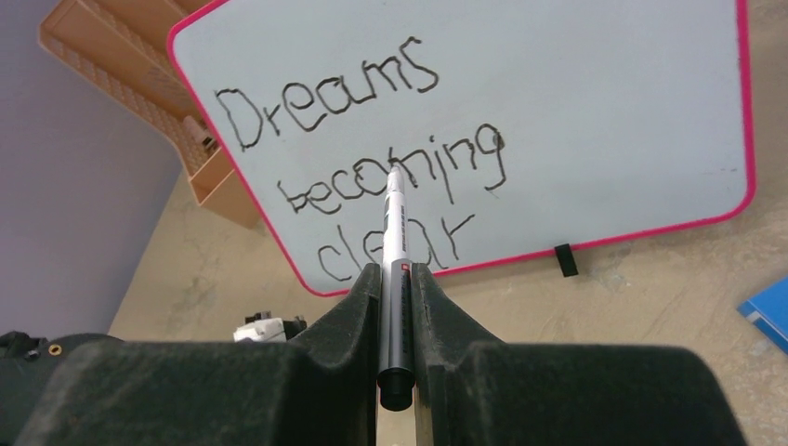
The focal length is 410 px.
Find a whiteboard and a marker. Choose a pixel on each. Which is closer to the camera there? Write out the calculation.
Whiteboard: at (557, 111), depth ≈ 30.0 cm
Marker: at (395, 361), depth ≈ 10.1 cm
Depths: 10.1 < 30.0
Answer: marker
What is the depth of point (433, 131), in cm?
33.2
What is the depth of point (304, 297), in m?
0.510
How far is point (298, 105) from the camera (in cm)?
35.1
